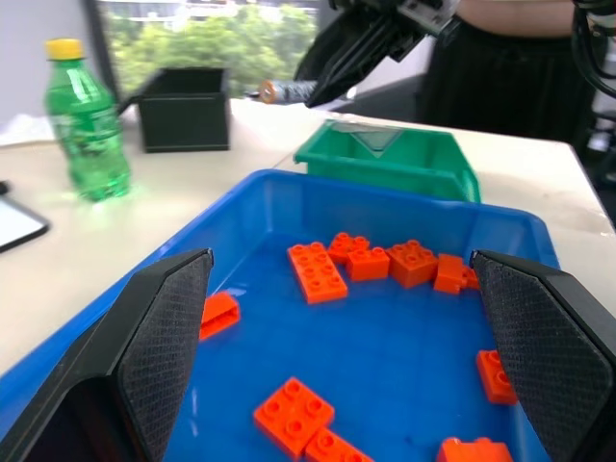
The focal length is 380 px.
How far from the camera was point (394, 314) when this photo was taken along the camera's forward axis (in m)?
0.27

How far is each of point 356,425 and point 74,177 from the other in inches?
15.32

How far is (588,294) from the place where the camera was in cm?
7.1

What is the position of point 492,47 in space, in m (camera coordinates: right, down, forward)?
(0.397, -0.406, 0.813)

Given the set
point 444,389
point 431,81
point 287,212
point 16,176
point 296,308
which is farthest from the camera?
point 431,81

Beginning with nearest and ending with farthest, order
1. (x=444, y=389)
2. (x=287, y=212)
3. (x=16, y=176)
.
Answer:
(x=444, y=389), (x=287, y=212), (x=16, y=176)

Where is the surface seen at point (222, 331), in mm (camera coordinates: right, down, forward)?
(-56, 63, 249)

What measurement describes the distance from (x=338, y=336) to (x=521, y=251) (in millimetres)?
149

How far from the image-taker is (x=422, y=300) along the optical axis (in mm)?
280

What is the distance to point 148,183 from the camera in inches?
18.45

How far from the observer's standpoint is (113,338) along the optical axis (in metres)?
0.06

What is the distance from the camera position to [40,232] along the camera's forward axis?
1.201ft

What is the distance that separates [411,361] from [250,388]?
0.321 ft

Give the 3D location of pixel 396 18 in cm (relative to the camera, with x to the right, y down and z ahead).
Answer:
(5.8, -14.4, 25.0)

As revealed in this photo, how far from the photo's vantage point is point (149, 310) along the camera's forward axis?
6.7 centimetres

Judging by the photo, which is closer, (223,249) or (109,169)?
(223,249)

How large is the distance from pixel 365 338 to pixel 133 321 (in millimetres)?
201

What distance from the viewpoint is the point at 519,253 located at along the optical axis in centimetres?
27.9

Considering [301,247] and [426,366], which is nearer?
[426,366]

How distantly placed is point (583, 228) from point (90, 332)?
47.3 centimetres

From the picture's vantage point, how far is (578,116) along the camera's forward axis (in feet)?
2.72

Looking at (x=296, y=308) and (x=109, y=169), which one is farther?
(x=109, y=169)

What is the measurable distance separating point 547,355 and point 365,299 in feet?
0.69
